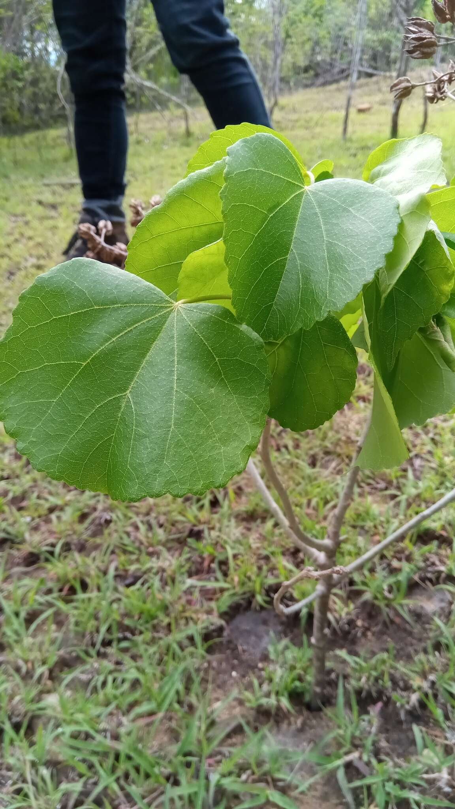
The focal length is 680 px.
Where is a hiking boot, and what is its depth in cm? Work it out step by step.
Location: (82, 244)
Edge pixels: (64, 249), (125, 228)
Size in the image = √((125 − 64)² + (249 − 228)²) = 65 px
Real size ≈ 12.6 cm
Distance = focal length × real size ÷ size in the image = 680 × 12.6 ÷ 65 = 131.8 cm
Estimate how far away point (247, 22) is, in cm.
170.5
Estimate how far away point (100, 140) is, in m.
1.309
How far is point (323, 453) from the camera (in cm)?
114.5
